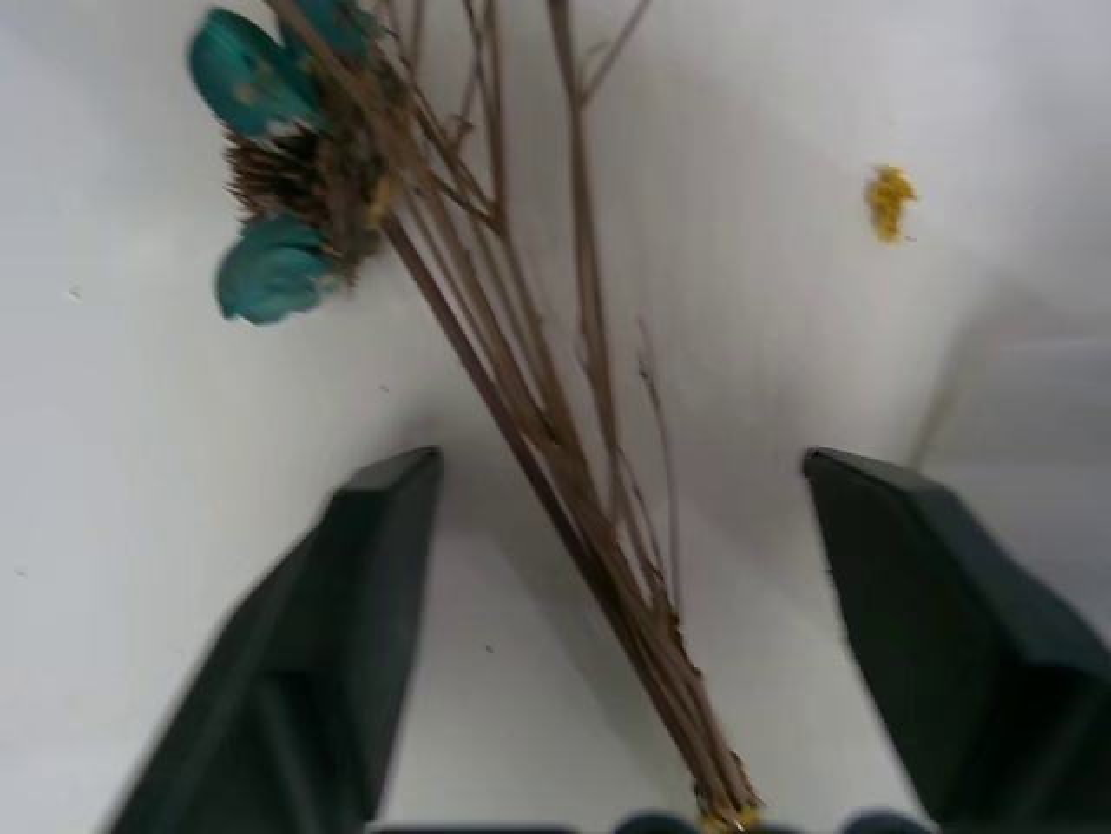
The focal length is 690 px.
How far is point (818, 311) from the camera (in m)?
0.13
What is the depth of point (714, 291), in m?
0.13
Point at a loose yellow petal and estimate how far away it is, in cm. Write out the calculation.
Pixel: (889, 198)
Endpoints: (876, 232), (901, 173)
Size in pixels = sqrt((901 - 876)^2 + (232 - 173)^2) = 64 px
True size: about 1.3 cm
Depth = focal length * true size / size in pixels = 690 * 1.3 / 64 = 14.0 cm
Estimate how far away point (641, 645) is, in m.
0.11
